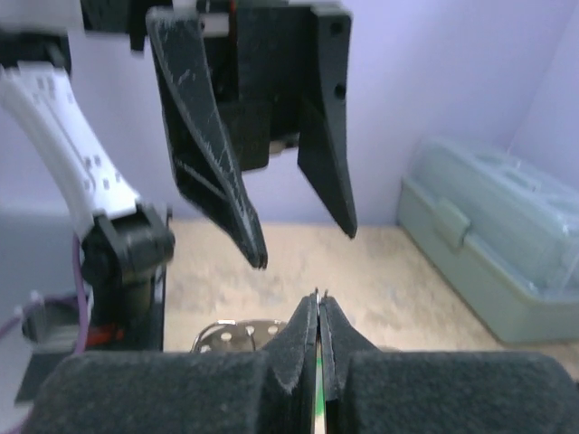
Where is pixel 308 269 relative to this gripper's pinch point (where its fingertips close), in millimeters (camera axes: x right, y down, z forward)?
(23, 63, 531)

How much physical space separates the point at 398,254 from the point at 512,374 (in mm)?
775

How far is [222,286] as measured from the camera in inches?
23.78

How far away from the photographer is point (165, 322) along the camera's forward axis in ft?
1.72

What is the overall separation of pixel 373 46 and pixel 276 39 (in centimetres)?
57.5

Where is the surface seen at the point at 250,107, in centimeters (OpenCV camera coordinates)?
(-2.2, -6.3, 22.8)

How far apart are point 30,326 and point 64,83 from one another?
28.0 centimetres

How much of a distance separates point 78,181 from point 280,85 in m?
0.30

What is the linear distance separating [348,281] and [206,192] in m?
0.49

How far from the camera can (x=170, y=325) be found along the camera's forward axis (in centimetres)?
52.2

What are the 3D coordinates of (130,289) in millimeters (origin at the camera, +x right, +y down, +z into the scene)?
(-181, 84, 467)

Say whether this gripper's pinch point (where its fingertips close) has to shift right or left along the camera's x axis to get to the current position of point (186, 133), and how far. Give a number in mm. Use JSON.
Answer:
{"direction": "left", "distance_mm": 65}

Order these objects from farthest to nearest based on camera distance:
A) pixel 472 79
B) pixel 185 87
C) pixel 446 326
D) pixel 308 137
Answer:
pixel 472 79
pixel 446 326
pixel 308 137
pixel 185 87

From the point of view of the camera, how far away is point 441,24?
717 millimetres

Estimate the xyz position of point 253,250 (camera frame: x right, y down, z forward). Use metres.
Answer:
(-0.017, 0.016, 0.194)

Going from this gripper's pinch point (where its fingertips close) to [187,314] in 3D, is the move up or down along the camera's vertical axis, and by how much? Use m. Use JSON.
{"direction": "down", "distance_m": 0.103}

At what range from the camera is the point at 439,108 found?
2.619 feet

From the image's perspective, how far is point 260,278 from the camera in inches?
25.06

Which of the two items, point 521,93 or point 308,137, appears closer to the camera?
point 308,137

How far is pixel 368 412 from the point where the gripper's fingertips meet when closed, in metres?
0.11

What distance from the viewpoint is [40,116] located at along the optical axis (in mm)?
440

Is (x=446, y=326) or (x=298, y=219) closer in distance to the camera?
(x=446, y=326)

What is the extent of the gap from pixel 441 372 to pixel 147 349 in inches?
19.45

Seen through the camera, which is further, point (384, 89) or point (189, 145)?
point (384, 89)

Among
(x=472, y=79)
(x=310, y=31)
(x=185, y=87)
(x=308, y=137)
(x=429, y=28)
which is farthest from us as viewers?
(x=472, y=79)

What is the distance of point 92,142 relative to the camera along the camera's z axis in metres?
0.46

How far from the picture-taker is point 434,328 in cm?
59.2
